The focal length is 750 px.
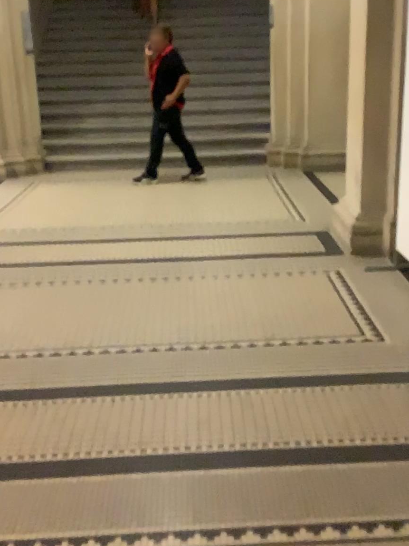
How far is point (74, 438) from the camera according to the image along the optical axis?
112 inches

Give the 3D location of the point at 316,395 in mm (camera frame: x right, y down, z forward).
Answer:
(471, 517, 3134)

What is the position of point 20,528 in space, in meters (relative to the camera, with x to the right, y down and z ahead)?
(-0.56, 0.78, 2.31)

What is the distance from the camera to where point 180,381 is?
10.8 feet

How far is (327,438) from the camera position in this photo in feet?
9.15

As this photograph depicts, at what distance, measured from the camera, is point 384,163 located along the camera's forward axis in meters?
4.75

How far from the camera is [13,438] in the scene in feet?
9.39

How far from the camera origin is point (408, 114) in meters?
4.33

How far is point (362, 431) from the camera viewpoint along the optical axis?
9.27ft

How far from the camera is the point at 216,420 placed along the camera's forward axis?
295cm

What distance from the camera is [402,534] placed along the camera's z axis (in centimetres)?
222

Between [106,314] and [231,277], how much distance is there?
0.89 metres

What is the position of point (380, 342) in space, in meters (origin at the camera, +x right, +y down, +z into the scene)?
(0.85, 0.34, 3.59)
